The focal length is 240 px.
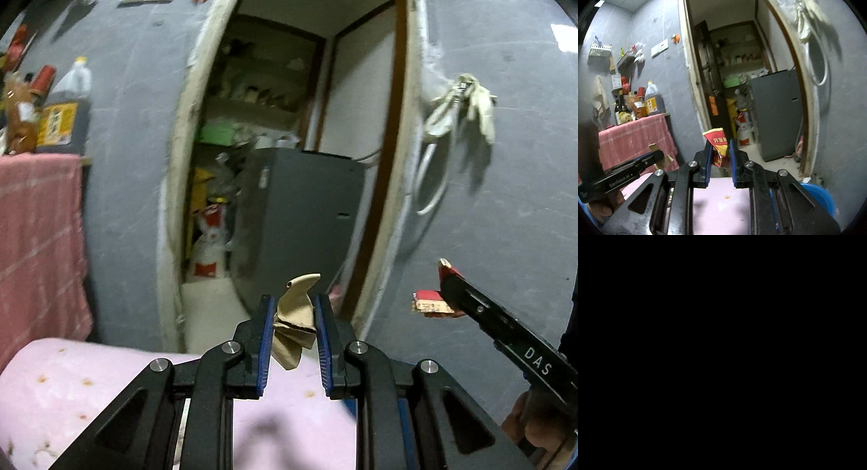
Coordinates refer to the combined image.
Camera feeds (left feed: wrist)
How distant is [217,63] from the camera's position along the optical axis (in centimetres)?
144.3

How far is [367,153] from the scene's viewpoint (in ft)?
3.877

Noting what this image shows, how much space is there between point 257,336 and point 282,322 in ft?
0.093

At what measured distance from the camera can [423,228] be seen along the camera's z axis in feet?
2.578

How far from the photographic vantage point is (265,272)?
1.082m

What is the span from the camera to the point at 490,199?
531 mm

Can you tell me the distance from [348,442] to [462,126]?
92.8 centimetres

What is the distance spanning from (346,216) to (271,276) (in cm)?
47.5

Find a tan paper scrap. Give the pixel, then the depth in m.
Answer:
[294, 321], 0.106 m

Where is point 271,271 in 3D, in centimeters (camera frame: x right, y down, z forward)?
(-8.3, 17.2, 109.1)

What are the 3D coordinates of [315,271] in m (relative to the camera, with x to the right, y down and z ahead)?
(0.135, 0.183, 1.184)

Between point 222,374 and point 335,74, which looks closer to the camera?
point 222,374

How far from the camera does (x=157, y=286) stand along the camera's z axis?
1.862 ft

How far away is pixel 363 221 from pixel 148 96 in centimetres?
106.1

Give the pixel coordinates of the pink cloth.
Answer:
[98,391]

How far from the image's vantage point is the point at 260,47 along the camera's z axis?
1.511 meters

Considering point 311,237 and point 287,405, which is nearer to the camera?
point 287,405

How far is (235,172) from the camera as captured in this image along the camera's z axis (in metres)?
1.456

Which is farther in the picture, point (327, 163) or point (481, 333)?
point (327, 163)
